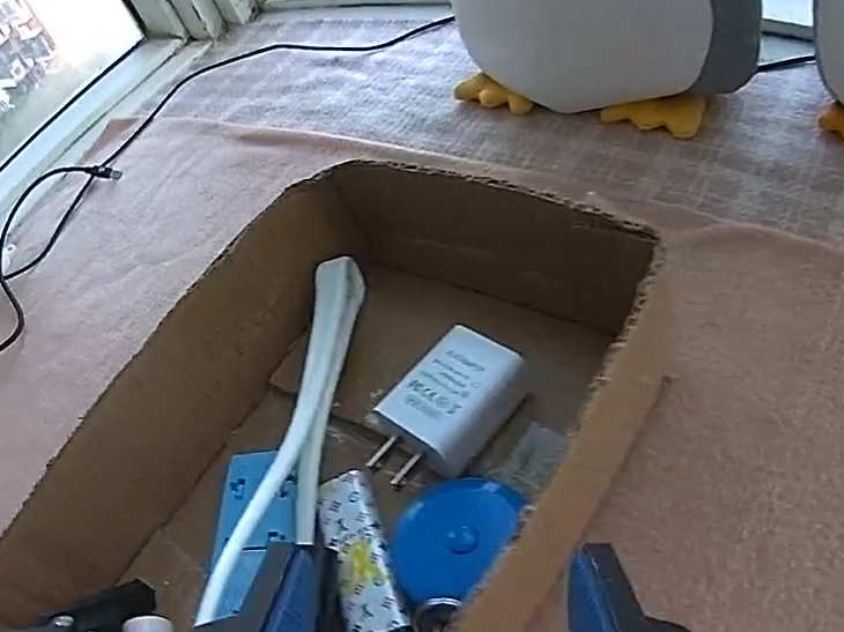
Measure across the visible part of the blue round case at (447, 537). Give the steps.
Actual size ≈ 4.9 cm
Endpoints: (403, 599), (490, 479)
Apparent size = √((490 - 403)² + (599 - 479)²) = 148 px
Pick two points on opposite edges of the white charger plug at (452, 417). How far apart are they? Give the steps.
Actual size ≈ 3.7 cm
Endpoints: (406, 376), (483, 445)
Apparent size = √((483 - 406)² + (445 - 376)²) = 103 px
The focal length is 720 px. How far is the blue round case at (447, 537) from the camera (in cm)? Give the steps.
Distance from the camera = focal length · actual size / apparent size = 720 · 4.9 / 148 = 23.8 cm
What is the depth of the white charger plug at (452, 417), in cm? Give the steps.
Distance from the camera = focal length · actual size / apparent size = 720 · 3.7 / 103 = 25.9 cm
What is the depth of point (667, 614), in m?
0.21
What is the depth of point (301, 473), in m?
0.26
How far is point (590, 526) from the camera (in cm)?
23.7
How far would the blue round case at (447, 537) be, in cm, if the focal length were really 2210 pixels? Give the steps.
Distance from the camera = focal length · actual size / apparent size = 2210 · 4.9 / 148 = 73.2 cm
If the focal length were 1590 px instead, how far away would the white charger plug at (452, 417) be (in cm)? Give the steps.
Distance from the camera = focal length · actual size / apparent size = 1590 · 3.7 / 103 = 57.1 cm
